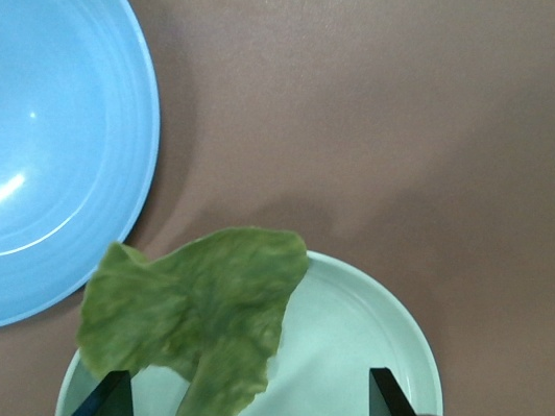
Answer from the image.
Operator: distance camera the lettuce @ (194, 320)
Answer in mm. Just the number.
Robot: 188
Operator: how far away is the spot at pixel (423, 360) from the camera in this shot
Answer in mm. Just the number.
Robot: 203
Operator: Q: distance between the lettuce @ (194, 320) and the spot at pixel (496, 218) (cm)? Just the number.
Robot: 17.4
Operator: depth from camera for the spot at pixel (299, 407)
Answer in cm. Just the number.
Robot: 21.4
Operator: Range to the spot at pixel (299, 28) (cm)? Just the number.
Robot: 20.6
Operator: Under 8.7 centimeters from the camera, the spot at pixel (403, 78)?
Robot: No.
